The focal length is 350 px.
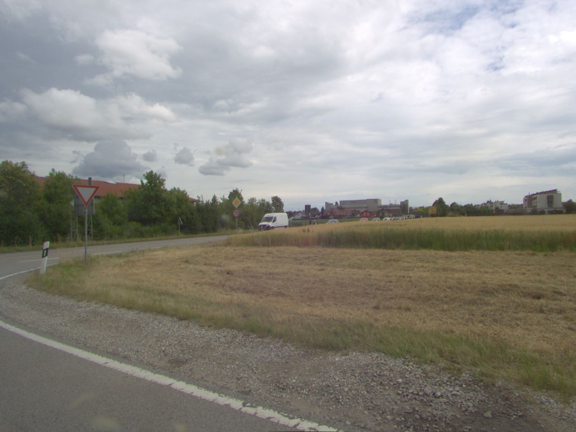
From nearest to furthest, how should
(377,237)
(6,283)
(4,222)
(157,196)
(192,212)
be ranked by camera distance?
(6,283)
(377,237)
(4,222)
(157,196)
(192,212)

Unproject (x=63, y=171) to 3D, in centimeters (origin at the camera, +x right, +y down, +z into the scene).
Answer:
(-2535, -483, 4164)

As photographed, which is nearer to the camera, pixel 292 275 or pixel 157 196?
pixel 292 275

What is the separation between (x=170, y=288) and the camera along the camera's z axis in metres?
8.20

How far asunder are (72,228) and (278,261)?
30.1 metres

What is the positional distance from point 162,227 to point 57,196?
11540 millimetres

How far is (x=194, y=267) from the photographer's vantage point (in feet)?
39.8

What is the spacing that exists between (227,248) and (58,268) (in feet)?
28.2

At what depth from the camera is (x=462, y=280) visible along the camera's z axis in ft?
27.9

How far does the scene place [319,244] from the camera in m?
19.0

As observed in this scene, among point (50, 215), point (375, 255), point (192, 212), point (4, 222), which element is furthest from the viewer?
point (192, 212)

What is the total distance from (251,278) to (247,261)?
3576 mm

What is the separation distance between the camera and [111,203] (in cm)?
4321

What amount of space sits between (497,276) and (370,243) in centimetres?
919

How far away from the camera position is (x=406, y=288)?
7.97 metres

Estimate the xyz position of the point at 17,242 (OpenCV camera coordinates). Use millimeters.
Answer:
(-22859, 2199, 31288)

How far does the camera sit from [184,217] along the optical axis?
49.3m

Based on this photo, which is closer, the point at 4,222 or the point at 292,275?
the point at 292,275

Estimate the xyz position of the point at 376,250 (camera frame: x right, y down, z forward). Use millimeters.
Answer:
(4185, 1563, 16421)

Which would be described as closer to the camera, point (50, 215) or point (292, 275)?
point (292, 275)

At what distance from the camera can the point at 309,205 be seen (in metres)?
69.6

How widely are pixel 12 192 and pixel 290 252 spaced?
1185 inches

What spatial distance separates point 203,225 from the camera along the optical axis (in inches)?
2055
